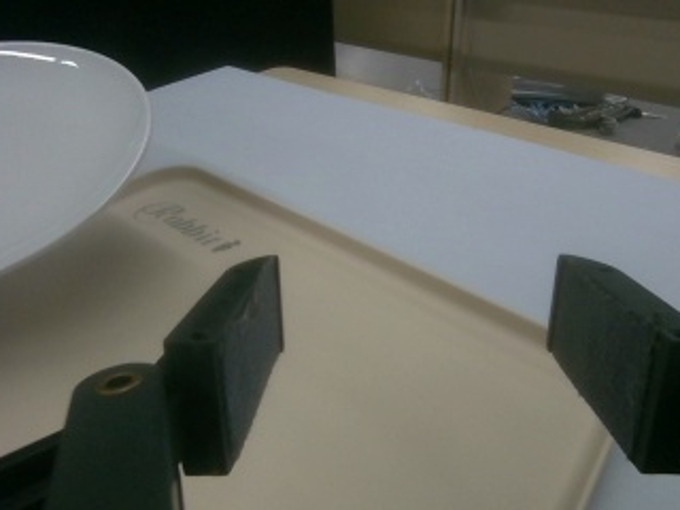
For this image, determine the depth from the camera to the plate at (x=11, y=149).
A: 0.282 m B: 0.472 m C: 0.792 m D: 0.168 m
A
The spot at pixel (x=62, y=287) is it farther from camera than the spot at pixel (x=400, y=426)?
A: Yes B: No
A
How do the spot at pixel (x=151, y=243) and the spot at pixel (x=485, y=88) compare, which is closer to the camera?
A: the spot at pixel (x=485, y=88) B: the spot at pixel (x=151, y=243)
B
